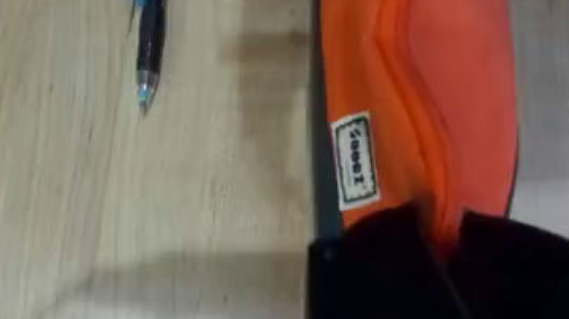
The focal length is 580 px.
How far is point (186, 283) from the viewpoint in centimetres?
26.0

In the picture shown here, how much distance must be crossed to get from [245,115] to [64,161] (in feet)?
0.287

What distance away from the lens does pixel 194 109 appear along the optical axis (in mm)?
282

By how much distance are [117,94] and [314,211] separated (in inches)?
4.36

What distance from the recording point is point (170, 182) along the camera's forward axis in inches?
10.74

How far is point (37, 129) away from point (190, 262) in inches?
3.88

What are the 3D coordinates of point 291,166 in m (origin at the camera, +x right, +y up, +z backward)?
(0.003, -0.003, -0.274)

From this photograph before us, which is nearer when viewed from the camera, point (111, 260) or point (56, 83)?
point (111, 260)

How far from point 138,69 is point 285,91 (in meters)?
0.071

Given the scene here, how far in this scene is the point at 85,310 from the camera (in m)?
0.257

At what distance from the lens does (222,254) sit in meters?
0.264

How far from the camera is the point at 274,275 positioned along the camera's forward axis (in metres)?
0.261

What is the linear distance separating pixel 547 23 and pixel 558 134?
0.194 feet

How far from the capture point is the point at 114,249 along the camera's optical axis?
0.265 meters

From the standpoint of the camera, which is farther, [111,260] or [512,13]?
[512,13]

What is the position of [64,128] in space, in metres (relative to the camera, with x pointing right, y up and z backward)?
(-0.105, 0.015, -0.280)

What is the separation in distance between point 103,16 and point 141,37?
2.7cm

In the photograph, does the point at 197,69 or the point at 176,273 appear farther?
the point at 197,69

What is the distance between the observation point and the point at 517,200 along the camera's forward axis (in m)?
0.269

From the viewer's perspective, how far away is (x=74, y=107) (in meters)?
0.283

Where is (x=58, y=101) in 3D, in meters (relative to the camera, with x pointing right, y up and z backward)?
(-0.109, 0.028, -0.284)
